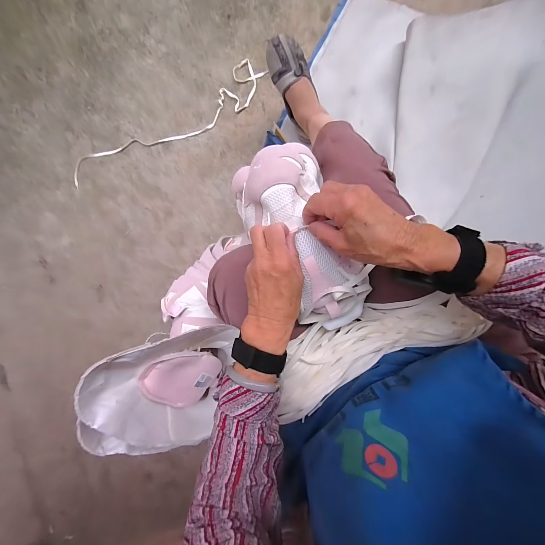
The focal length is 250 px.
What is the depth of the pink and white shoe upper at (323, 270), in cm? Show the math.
Opposite edges: (260, 150), (339, 328)
True span ≈ 27.9 cm
Span in the image = sqrt((339 - 260)^2 + (328 - 150)^2) = 195 px
Distance from the camera = focal length * true span / span in the image = 250 * 27.9 / 195 = 35.8 cm
